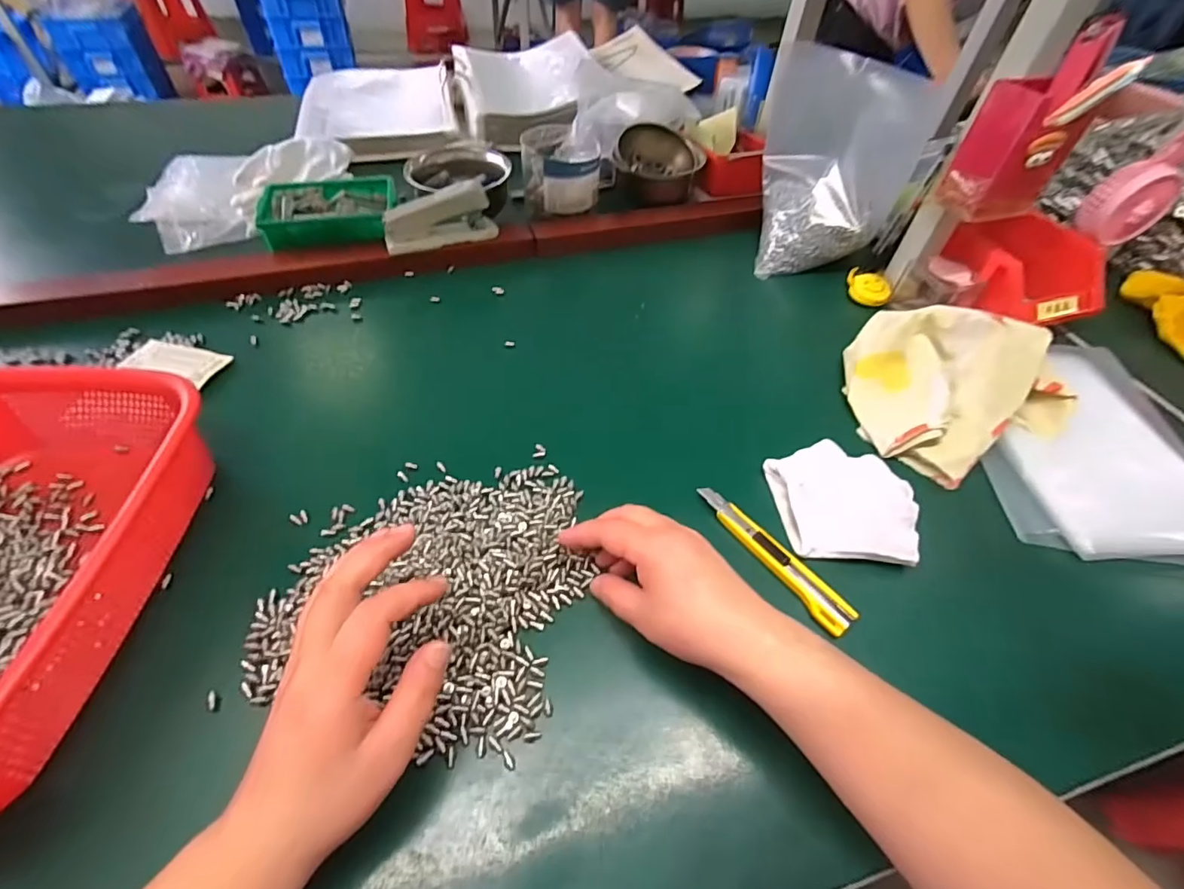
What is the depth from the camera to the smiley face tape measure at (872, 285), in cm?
58.8
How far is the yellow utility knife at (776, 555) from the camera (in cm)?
37.0
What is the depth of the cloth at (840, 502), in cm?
40.0
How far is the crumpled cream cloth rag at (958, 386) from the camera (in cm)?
44.8
